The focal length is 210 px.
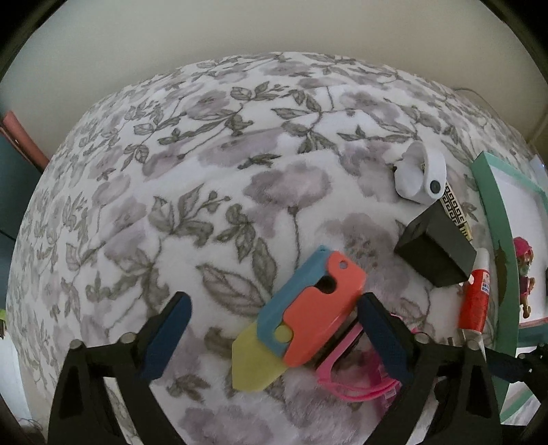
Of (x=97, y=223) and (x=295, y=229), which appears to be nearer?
(x=295, y=229)

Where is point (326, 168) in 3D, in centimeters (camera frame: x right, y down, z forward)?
(4.4, -4.7, 17.2)

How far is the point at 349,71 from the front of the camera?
10.06 inches

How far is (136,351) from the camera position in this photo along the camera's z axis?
0.06m

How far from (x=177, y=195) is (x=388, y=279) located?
0.18 m

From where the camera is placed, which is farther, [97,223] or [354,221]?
[97,223]

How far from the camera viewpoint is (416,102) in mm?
217

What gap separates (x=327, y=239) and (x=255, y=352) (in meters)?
0.09

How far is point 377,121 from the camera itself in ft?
0.64

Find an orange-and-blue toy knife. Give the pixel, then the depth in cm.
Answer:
[304, 315], 10.7 cm

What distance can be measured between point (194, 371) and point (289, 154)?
0.19 metres

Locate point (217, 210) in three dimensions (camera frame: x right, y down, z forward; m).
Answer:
(-0.045, -0.009, 0.163)

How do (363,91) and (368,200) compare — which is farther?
(363,91)

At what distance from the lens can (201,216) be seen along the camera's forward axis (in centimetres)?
16.2

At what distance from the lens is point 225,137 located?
7.91 inches

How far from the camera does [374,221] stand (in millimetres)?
148

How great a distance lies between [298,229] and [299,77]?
0.24 m

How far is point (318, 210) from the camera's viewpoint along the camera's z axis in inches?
6.14
